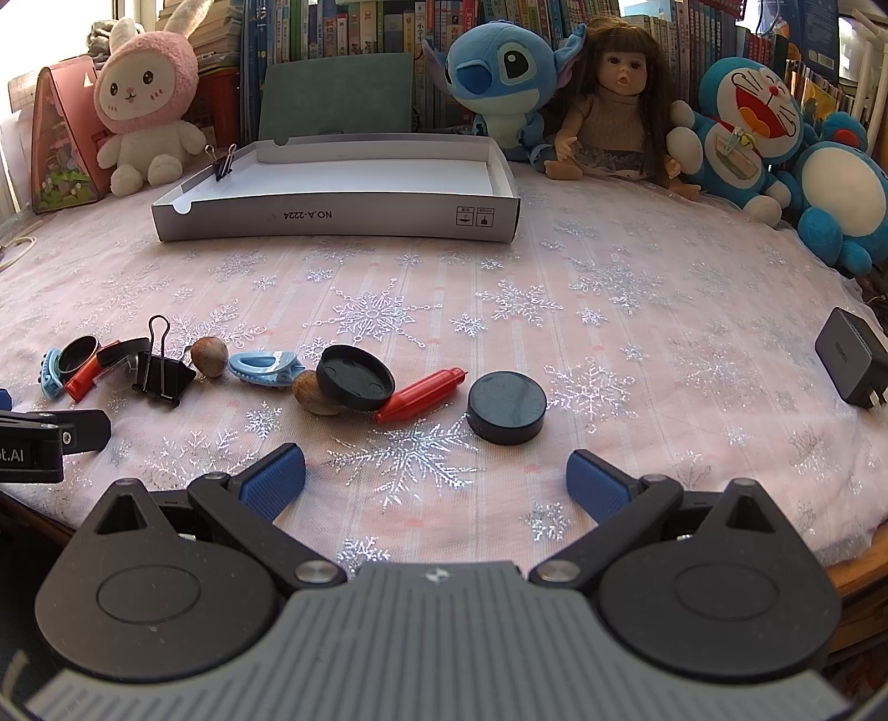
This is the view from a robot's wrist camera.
**Moving the center of a region of interest from the black round lid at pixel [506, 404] over to the binder clip at pixel [161, 376], is the horizontal move to the left or right?
1. left 2. right**
1. left

**To set a cup at the far right of the pair in the image, next to which object should it go, the black round lid or the blue clip at pixel [276, 369]?
1. the blue clip 2. the black round lid**
2. the black round lid

**If you were aiming the camera, would you swing it left or right to put the blue clip at pixel [276, 369] dead centre?
1. left 2. right**
1. left

